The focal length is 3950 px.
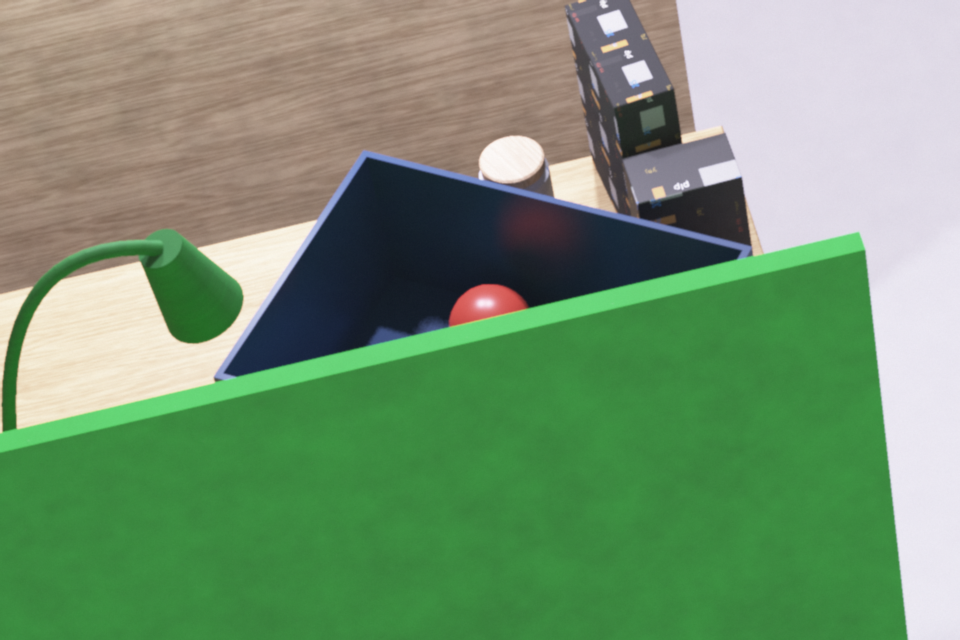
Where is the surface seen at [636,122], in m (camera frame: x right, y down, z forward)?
(0.145, -0.184, 3.669)

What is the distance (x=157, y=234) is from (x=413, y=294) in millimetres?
557

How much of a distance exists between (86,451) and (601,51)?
852mm

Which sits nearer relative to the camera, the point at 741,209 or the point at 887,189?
the point at 741,209

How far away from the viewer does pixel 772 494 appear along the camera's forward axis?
3.23m

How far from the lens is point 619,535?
3232 millimetres

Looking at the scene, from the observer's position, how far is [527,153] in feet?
12.35

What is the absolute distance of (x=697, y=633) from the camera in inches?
131.54

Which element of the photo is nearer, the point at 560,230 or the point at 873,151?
the point at 560,230

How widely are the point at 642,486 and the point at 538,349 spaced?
19.7cm

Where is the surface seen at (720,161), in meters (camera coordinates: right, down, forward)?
(0.222, -0.147, 3.650)

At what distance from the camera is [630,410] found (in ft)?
10.25

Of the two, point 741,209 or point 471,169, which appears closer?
point 741,209

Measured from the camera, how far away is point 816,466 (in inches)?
126.53

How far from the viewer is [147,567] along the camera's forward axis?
3.16m

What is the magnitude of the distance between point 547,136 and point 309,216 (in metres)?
0.28

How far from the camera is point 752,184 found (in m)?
4.92

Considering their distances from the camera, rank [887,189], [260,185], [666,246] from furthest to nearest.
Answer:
[887,189]
[260,185]
[666,246]

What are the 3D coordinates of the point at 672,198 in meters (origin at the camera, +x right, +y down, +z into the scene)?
(0.177, -0.112, 3.633)

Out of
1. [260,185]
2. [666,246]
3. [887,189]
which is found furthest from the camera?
[887,189]

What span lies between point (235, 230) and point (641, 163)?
820 millimetres

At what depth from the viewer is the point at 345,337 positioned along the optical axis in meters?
3.77

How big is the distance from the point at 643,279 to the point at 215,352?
1.437 feet
